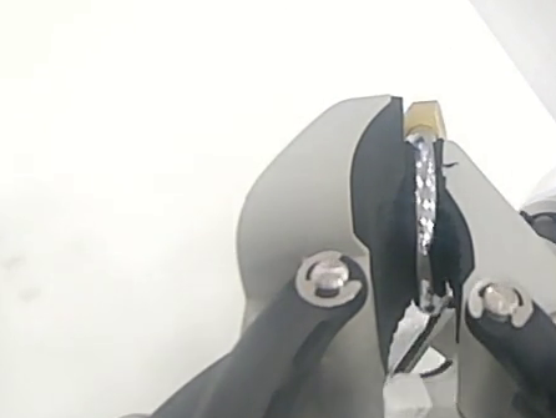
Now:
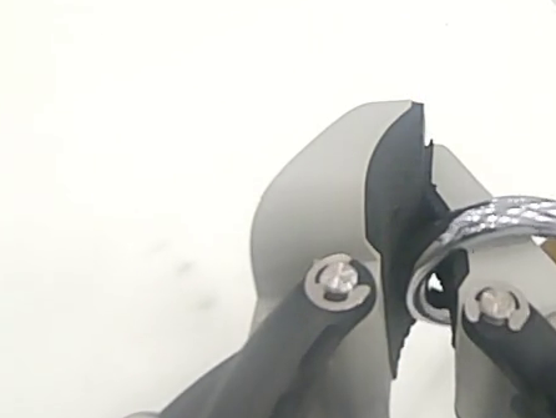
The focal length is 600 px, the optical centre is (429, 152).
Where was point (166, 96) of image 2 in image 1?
[22, 100]
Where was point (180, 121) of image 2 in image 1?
[33, 124]
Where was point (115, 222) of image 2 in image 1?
out of view
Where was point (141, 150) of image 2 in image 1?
out of view
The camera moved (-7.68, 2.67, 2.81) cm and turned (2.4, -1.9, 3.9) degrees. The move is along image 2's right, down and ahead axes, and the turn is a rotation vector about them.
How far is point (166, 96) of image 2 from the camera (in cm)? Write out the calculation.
In image 1: (22, 100)
Lens distortion: too large to triangulate
Depth ≈ 28.5 cm
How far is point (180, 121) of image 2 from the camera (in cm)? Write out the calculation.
In image 1: (33, 124)
Lens distortion: too large to triangulate
Depth ≈ 28.2 cm
